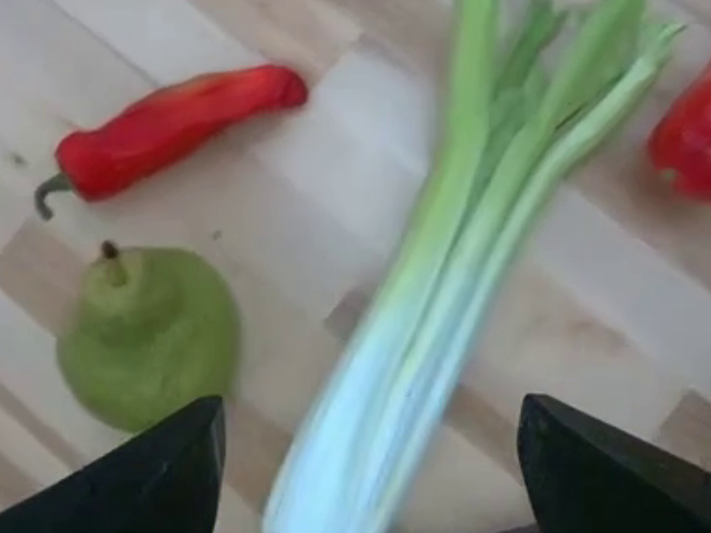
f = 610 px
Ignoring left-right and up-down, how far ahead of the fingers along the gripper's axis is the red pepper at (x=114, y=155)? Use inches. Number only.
7.6
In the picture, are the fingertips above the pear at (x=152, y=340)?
no
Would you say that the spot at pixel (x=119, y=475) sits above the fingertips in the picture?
no
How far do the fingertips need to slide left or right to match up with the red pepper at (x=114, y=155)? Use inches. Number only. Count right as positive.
-4.1
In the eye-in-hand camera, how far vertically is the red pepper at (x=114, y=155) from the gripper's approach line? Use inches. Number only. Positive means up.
1.0
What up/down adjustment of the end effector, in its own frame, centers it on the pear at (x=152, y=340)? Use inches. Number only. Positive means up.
-1.3
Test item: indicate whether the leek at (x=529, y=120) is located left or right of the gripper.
right
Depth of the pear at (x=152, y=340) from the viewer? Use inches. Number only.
9.0
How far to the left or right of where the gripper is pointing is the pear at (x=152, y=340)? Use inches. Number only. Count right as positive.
-2.8
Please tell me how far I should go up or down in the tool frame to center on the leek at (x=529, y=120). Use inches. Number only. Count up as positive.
1.6
